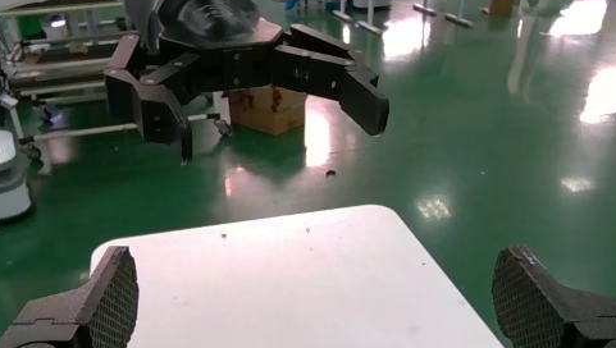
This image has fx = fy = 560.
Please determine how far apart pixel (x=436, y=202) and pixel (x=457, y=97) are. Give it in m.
1.12
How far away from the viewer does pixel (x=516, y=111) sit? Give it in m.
2.97
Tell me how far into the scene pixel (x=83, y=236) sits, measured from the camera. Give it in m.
2.05
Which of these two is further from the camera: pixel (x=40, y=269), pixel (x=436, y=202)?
pixel (x=436, y=202)
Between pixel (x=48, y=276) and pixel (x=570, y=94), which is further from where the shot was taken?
pixel (x=570, y=94)
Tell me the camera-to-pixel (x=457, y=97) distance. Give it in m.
3.15
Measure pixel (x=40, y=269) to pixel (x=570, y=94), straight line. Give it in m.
2.82
